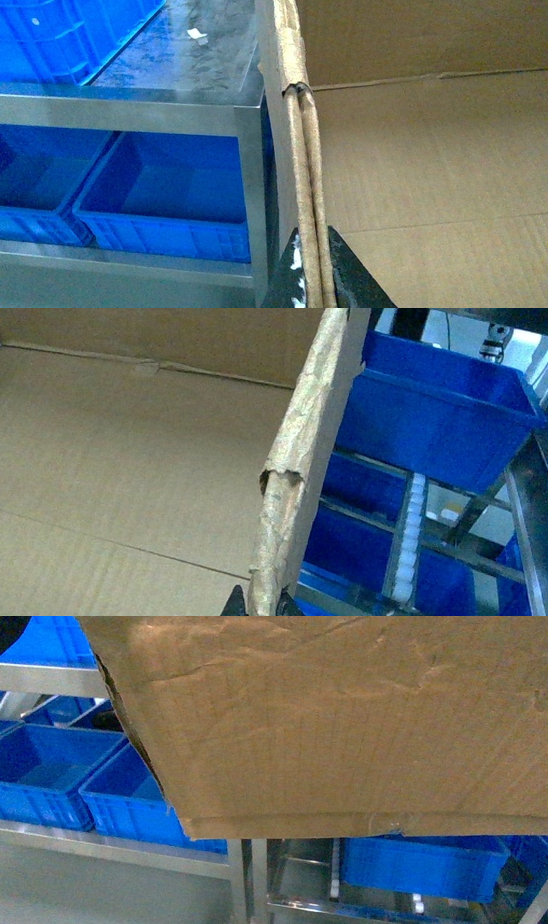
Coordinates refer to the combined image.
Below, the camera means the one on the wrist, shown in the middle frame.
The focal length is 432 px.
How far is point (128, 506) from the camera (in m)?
0.29
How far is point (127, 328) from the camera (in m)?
0.31
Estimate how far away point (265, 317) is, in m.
0.27
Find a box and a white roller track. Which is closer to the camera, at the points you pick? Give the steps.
Box: pixel (59, 554), depth ≈ 27.9 cm
White roller track: pixel (404, 544), depth ≈ 70.1 cm
Compare the depths: 27.9 < 70.1
Closer to the camera: box
